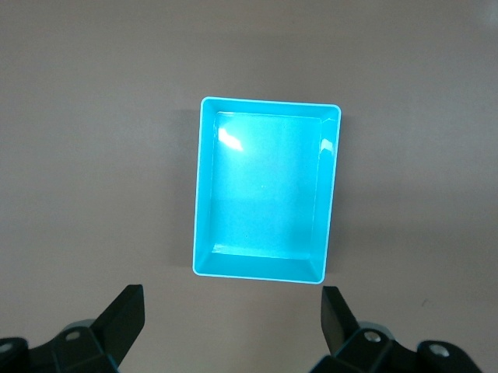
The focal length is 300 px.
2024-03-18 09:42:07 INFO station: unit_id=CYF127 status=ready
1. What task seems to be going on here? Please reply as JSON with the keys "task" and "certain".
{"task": "gripper positioned near an empty blue container, possibly to pick it up or place something in it", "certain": false}
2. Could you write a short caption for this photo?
An empty bright blue container sits on a plain greyish surface in front of two black gripper fingers.
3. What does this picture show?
It shows a view from above of a shiny blue rectangular tray with nothing in it, with the black fingers of a gripper at the bottom of the frame.
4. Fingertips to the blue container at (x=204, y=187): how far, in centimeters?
Roughly 42.2 centimetres.
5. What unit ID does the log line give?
CYF127
